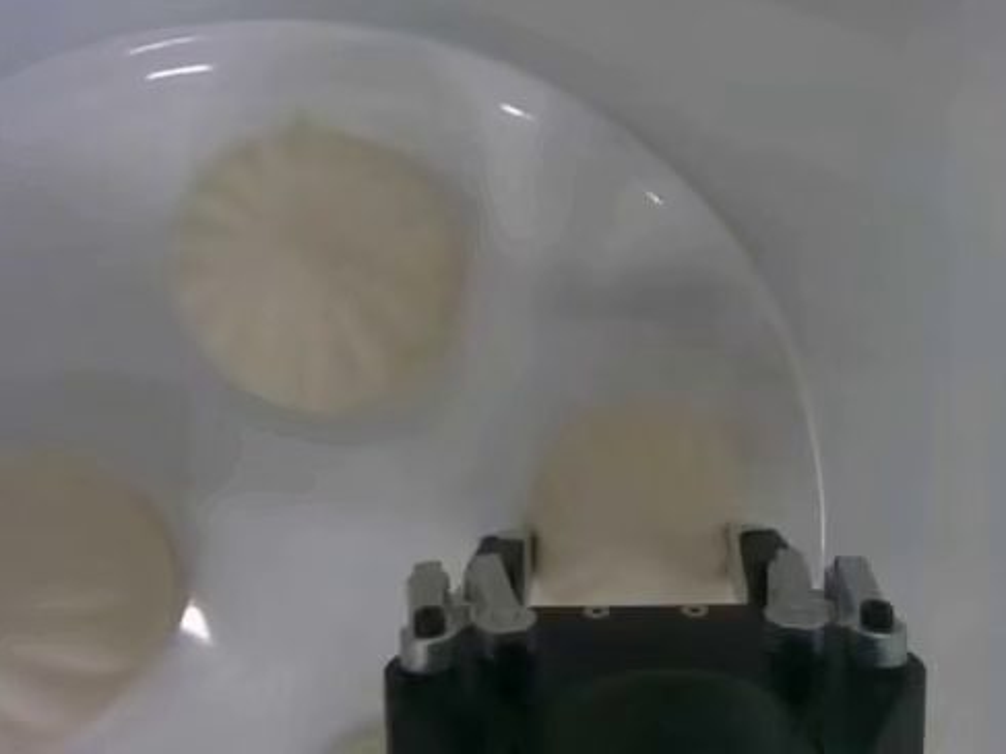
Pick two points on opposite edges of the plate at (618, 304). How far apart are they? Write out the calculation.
Physical size ≈ 20.9 cm
Edge pixels: (73, 448), (705, 204)
Apparent size = √((705 − 73)² + (448 − 204)²) = 677 px
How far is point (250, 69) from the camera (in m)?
0.19
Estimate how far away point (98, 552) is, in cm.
19.4
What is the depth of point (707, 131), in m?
0.25
